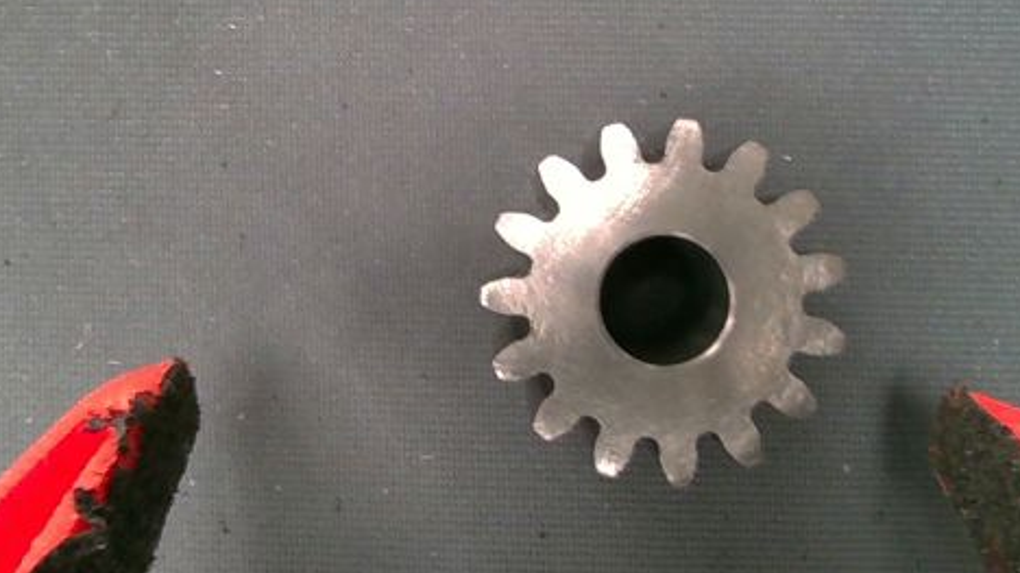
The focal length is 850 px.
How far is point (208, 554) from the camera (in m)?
0.119
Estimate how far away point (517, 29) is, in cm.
12.1
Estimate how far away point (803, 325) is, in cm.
9.5
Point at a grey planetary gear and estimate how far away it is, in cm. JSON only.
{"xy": [665, 286], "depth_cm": 11.0}
